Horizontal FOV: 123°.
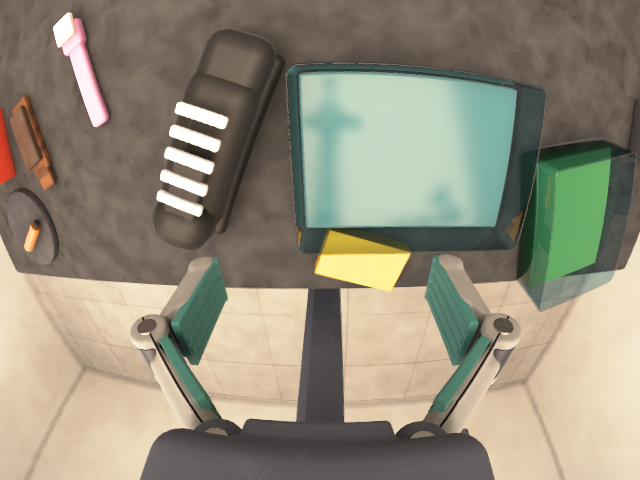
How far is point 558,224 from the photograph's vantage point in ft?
1.274

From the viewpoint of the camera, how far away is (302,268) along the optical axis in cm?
49.5

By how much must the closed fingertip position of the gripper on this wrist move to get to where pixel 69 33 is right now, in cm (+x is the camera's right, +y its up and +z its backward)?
(-38.5, 33.3, -12.6)

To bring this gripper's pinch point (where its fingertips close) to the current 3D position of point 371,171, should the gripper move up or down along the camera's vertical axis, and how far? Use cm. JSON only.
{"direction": "up", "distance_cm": 10.3}

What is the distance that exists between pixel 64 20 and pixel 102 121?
196 mm

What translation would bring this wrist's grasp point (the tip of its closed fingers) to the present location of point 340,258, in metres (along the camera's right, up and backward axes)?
(0.028, -0.010, -0.313)

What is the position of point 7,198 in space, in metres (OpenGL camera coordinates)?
(-0.759, 0.101, -0.435)

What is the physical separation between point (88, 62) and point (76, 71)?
2.6 centimetres

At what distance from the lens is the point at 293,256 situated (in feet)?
1.586

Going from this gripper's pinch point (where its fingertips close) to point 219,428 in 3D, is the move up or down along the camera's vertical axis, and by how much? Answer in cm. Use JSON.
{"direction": "down", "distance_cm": 2.8}

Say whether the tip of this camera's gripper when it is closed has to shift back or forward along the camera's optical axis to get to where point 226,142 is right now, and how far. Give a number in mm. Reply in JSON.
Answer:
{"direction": "forward", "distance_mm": 176}

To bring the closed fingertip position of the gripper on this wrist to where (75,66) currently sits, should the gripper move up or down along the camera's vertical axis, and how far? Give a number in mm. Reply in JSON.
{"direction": "up", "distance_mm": 292}

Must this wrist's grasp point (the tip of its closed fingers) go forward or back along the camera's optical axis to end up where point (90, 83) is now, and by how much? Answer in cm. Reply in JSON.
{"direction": "forward", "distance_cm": 18.6}

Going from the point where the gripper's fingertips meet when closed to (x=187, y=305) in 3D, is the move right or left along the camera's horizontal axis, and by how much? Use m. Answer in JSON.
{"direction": "left", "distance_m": 0.051}

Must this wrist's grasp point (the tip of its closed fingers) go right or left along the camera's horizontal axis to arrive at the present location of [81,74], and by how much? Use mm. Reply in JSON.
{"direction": "left", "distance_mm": 376}

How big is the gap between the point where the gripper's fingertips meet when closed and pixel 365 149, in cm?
25.6

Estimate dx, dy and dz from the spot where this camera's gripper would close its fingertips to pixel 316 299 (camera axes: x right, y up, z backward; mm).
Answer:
(-11, -137, -629)

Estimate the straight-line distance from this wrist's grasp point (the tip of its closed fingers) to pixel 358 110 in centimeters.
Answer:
26.0

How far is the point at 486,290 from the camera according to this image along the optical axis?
1.419 m
